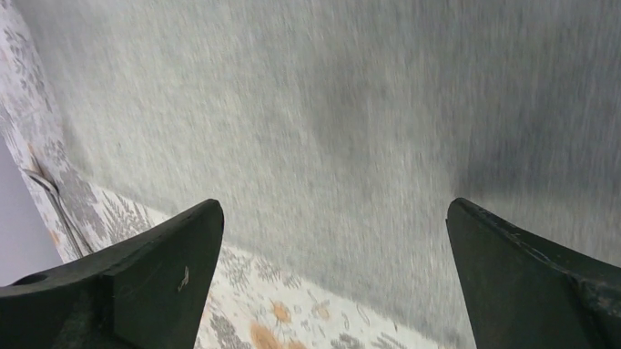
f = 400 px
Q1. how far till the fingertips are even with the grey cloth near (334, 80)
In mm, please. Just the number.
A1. 57

